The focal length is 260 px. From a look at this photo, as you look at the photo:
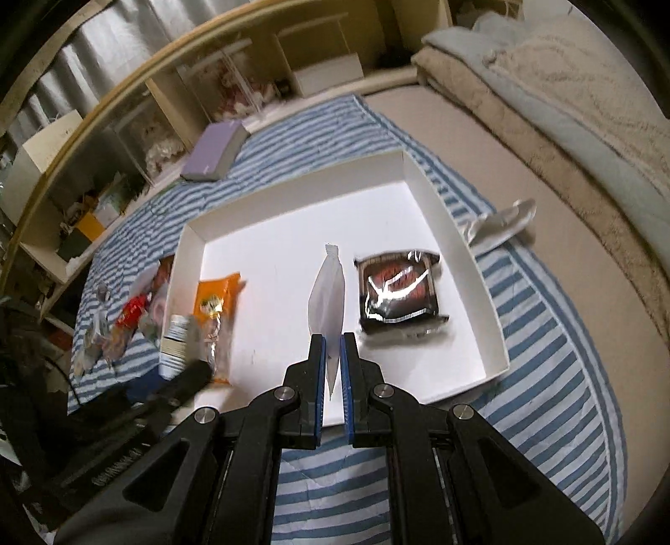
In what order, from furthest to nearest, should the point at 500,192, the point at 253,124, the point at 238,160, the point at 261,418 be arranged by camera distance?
the point at 253,124, the point at 238,160, the point at 500,192, the point at 261,418

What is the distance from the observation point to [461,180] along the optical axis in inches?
11.90

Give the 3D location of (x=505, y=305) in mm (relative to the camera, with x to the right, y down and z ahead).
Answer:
(164, 28, 202)

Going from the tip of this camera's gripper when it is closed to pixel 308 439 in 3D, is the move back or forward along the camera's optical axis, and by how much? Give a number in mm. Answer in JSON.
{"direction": "back", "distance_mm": 66}

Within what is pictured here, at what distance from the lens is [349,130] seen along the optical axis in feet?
1.314

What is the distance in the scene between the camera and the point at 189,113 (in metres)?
0.442

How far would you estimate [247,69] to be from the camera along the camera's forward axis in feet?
1.384

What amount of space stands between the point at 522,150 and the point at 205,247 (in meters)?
0.515

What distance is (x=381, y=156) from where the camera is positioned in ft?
0.949

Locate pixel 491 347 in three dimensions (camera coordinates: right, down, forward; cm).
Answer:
(12.7, 5.7, 17.0)

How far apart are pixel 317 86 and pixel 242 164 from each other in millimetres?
294

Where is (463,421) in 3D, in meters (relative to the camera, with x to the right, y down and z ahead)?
(0.039, 0.043, 0.061)

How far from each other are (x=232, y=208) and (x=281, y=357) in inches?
8.11

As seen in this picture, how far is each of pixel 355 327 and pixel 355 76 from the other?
613mm

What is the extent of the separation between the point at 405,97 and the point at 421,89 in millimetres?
60

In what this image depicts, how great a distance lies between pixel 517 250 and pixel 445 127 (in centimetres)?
27.9

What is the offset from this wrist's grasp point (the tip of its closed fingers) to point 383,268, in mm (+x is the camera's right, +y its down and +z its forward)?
(46, -43, 98)

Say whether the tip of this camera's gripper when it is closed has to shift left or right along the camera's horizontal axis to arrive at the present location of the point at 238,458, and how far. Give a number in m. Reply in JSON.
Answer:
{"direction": "left", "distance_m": 0.023}

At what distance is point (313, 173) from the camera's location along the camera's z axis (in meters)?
0.302

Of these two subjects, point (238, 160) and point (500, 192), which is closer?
point (500, 192)

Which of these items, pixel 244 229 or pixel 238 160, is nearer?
pixel 244 229

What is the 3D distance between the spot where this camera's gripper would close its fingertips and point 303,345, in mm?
115

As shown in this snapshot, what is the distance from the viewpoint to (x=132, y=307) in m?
0.301

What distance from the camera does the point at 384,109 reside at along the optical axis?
439mm

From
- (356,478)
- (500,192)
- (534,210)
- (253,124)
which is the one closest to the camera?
(356,478)

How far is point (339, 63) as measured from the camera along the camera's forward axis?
0.475 metres
